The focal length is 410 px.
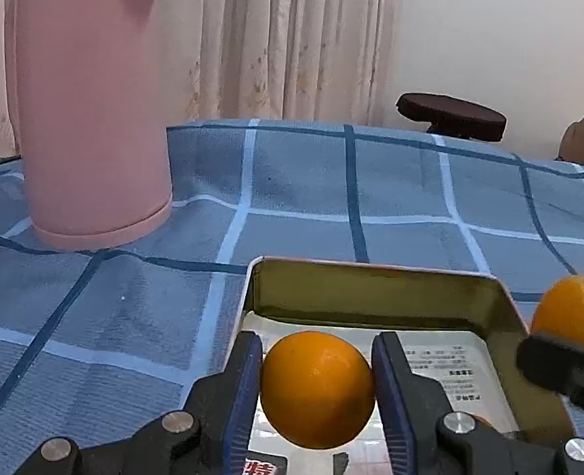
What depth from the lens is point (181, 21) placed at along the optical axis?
105.8 centimetres

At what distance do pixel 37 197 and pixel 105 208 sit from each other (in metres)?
0.06

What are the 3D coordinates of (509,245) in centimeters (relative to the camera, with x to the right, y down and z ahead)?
(20.5, 0.8, 35.2)

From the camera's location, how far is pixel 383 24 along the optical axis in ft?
7.08

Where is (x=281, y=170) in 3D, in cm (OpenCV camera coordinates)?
(-1.0, -6.7, 40.6)

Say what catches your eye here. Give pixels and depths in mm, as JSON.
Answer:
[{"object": "pink kettle", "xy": [91, 97], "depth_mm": 260}, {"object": "shallow metal tray", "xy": [376, 288], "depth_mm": 237}, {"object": "blue checked tablecloth", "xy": [410, 192], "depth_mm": 404}]

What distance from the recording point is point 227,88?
1364mm

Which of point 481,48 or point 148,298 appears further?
point 481,48

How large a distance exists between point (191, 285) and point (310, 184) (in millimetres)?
178

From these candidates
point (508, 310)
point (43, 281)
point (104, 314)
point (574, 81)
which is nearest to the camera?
point (508, 310)

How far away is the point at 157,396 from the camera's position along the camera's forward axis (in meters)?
0.19

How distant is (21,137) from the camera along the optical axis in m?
0.27

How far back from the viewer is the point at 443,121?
197.0 cm

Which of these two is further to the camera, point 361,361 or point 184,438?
point 361,361

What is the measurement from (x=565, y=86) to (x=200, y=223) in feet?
8.42

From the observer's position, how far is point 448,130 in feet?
6.56

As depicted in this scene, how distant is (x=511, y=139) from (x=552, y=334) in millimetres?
2645

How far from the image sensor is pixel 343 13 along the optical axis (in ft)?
6.17
